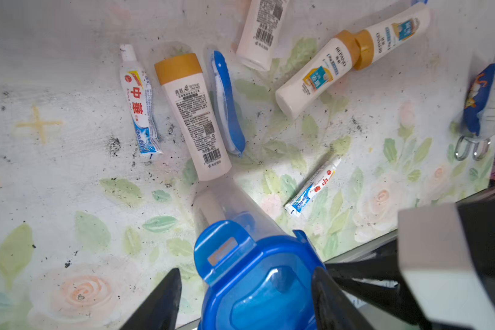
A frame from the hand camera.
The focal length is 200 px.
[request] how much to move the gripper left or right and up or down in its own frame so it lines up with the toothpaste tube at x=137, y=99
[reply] Left: 4.1in, up: 2.1in
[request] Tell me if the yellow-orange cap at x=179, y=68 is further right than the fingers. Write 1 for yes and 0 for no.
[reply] 0
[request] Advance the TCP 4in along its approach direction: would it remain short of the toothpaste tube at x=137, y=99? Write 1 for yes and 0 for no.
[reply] 1
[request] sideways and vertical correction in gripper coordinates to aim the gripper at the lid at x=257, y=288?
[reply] Right: 0.2in, down: 1.1in
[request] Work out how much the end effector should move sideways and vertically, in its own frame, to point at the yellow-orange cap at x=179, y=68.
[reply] Left: 2.5in, up: 3.1in
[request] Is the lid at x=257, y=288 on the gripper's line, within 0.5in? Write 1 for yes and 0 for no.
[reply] 0
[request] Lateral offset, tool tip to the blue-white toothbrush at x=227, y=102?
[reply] Left: 0.9in
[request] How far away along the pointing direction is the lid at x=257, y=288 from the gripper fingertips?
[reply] 0.6in
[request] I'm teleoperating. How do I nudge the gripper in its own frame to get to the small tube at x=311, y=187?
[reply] Right: 3.5in, down: 2.7in, forward: 7.1in
